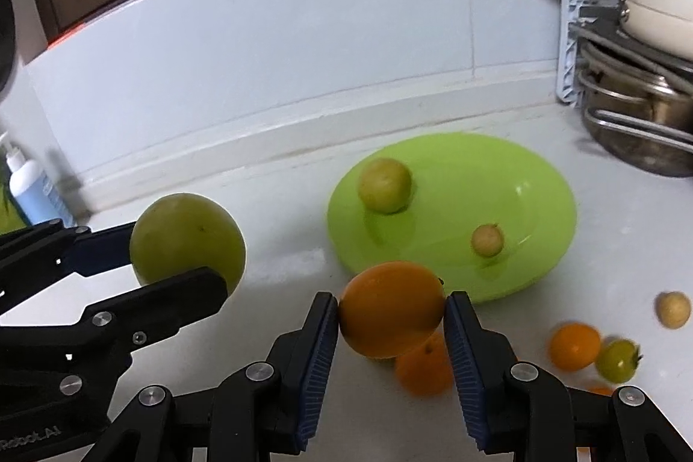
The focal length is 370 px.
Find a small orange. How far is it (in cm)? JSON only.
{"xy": [393, 305], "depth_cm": 11.3}
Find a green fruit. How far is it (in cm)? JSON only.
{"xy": [182, 232], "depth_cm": 12.1}
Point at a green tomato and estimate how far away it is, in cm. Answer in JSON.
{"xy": [618, 362], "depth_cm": 18.5}
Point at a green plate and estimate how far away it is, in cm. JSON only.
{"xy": [470, 180], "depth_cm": 36.9}
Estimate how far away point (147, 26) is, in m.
0.33
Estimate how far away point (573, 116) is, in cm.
45.8
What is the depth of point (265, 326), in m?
0.27
